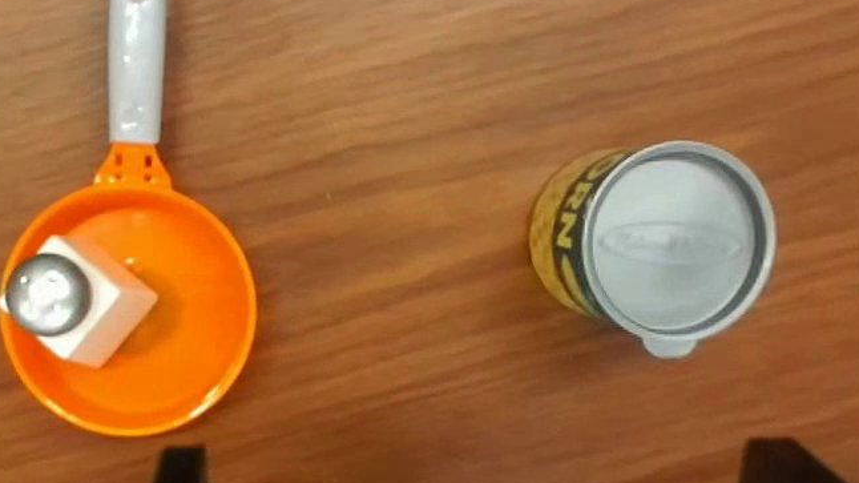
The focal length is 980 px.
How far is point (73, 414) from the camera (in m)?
0.348
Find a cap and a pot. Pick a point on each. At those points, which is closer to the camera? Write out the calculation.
Cap: pixel (48, 296), depth ≈ 29.2 cm
Pot: pixel (189, 321), depth ≈ 36.5 cm
Comparison: 29.2 < 36.5
Closer to the camera: cap
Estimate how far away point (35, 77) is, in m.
0.354
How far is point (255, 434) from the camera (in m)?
0.383
